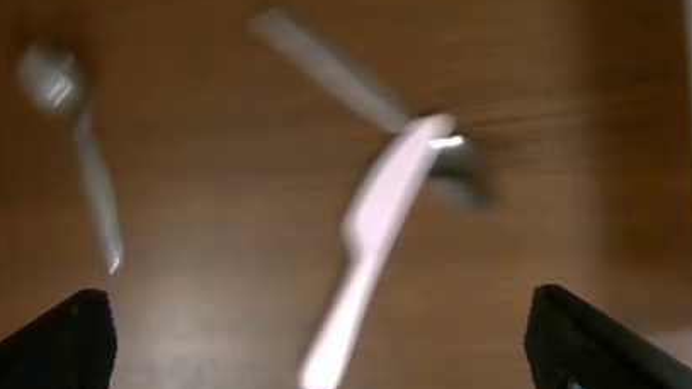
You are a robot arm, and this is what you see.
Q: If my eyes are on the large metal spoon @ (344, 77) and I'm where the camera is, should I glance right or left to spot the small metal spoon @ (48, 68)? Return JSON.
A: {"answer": "left"}
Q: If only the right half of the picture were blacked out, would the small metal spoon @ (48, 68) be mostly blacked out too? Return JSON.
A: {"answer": "no"}
